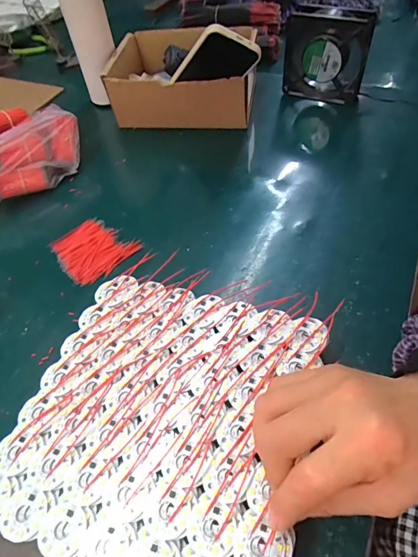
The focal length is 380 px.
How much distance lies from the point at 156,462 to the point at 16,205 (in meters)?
0.423

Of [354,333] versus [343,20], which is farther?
[343,20]

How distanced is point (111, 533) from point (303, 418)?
0.487 ft

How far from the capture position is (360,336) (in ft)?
1.168

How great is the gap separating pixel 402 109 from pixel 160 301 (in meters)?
0.484

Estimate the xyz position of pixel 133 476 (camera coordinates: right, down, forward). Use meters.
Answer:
(-0.053, 0.138, 0.266)

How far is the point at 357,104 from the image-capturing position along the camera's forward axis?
0.602 metres

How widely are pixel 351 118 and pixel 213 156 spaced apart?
0.237 meters

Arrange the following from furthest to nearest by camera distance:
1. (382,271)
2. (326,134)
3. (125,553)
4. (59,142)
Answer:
(326,134)
(59,142)
(382,271)
(125,553)

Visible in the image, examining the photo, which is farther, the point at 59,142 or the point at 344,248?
the point at 59,142

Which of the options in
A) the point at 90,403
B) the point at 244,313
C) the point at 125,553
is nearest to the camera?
the point at 125,553

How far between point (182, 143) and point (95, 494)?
482 millimetres

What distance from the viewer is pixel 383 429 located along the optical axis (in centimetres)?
18.5

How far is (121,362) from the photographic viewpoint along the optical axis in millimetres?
323

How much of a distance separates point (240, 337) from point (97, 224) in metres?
0.254

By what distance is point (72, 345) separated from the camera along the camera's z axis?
13.30 inches

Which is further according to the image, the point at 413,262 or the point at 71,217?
the point at 71,217

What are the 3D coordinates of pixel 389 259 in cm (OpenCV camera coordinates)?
(19.6, -2.1, 41.4)

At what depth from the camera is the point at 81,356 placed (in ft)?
1.081

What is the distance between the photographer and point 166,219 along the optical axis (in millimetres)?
489

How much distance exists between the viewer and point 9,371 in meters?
0.367

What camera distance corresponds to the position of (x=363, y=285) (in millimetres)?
393

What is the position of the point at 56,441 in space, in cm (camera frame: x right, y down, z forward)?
(-11.5, 12.2, 28.6)
